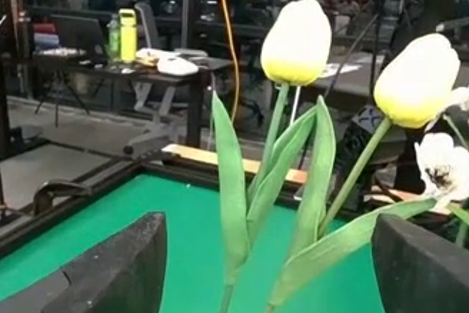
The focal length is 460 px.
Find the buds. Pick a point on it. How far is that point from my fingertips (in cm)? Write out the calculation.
Where the fingertips would meet: pixel (266, 242), depth ~ 11.0 cm
Buds: pixel (298, 40), depth ~ 24.0 cm
Forward = object depth - fingertip depth = 24.0 - 11.0 = 13.0 cm
Right of the fingertips ~ 2.9 cm
Down from the fingertips ~ -8.2 cm
Distance = sqrt(forward**2 + right**2 + down**2) = sqrt(13.0**2 + 2.9**2 + (-8.2)**2) = 15.6 cm
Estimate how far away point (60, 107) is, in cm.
368.2
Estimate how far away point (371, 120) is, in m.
0.647
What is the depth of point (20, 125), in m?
3.275
